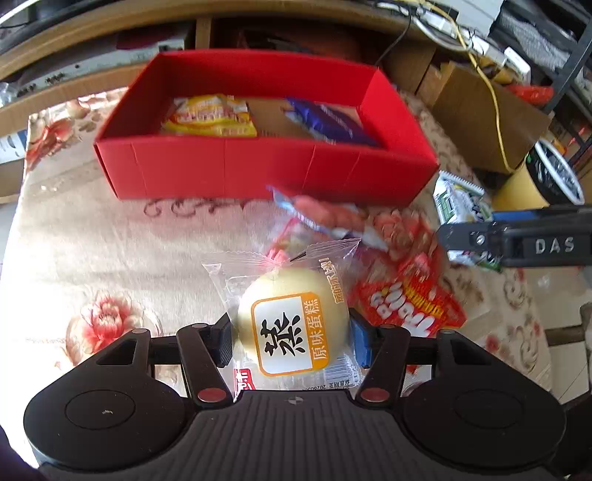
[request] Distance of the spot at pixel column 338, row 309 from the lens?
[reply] Roughly 12.7 centimeters.
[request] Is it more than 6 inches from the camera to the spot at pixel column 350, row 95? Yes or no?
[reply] yes
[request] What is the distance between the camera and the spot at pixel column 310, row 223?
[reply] Close to 18.8 centimeters.
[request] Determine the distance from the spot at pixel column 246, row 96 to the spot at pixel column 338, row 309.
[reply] The distance is about 30.2 centimeters.
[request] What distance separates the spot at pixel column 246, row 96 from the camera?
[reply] Approximately 31.2 centimeters.
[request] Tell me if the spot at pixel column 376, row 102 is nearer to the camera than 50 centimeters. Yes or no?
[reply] yes
